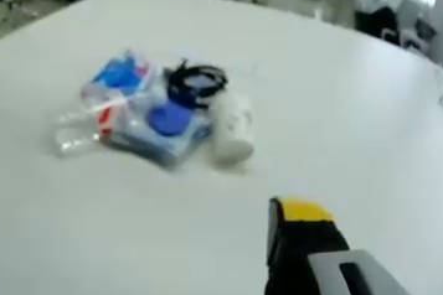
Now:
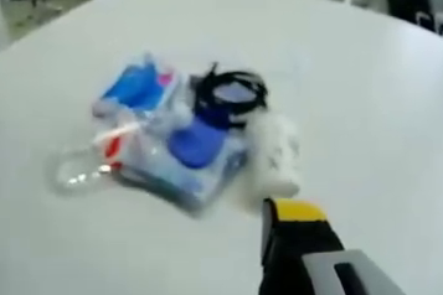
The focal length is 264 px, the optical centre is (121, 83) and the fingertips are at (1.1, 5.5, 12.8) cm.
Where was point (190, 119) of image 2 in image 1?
[165, 99]
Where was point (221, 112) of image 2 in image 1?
[190, 95]
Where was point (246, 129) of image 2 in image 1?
[209, 109]
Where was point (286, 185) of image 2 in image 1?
[241, 144]
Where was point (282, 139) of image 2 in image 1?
[238, 111]
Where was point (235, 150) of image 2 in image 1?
[201, 125]
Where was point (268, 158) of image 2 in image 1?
[226, 124]
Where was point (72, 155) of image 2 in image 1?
[65, 126]
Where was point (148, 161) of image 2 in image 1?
[131, 130]
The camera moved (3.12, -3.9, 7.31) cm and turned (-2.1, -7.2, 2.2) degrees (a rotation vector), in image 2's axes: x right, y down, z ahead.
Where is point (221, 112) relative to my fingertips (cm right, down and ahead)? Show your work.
Match in image 1: (190, 95)
Lens distortion: small
Corrected for the turn = (190, 95) rotated by (2.1, 7.2, -2.2) degrees = (227, 82)
Shift in y = 82 - 112 = -30 px
Pixels from centre = 82 - 83 = -1 px
Depth = (focal length * move down - pixels from centre * move ahead) / shift = (264 * (-3.9) - (-1) * 7.31) / (-30) = (-1029.6 - (-7.31)) / (-30) = -1022.29 / (-30) = 34.1 cm
Right of the camera: about 13.6 cm
Down from the camera: about 3.9 cm
From the fingertips = (right, down, depth) - fingertips = (13.6, 3.9, 34.1) - (1.1, 5.5, 12.8) = (12.5, -1.6, 21.3) cm
If I closed now, would that point be between the fingertips? no
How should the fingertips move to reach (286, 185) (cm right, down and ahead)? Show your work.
Match in image 1: (241, 144)
Lens distortion: too large to triangulate
Estimated depth: about 20.1 cm
Right of the camera: about 15.6 cm
Down from the camera: about 9.6 cm
From the fingertips = (right, down, depth) - fingertips = (15.6, 9.6, 20.1) - (1.1, 5.5, 12.8) = (14.5, 4.1, 7.3) cm
If I closed now, would that point be between the fingertips? no
